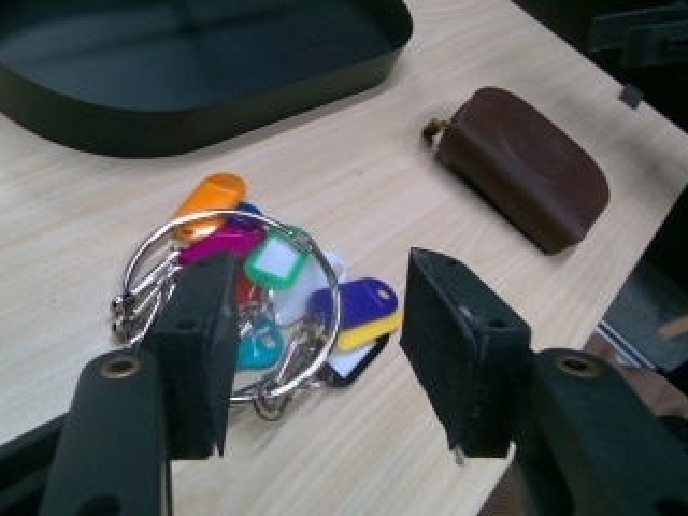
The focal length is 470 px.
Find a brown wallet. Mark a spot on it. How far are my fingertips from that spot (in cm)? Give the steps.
Where the fingertips would meet: pixel (317, 289), depth ≈ 11.4 cm
Brown wallet: pixel (534, 175), depth ≈ 26.9 cm
Forward = object depth - fingertip depth = 26.9 - 11.4 = 15.5 cm
Right of the fingertips ≈ 13.9 cm
Down from the fingertips ≈ -5.6 cm
Straight-line distance = sqrt(forward^2 + right^2 + down^2) = sqrt(15.5^2 + 13.9^2 + (-5.6)^2) = 21.6 cm
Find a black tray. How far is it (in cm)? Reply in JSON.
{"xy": [130, 78], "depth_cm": 25.1}
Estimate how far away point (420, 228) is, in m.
0.26
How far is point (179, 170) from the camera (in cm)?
22.8
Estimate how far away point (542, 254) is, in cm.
28.0
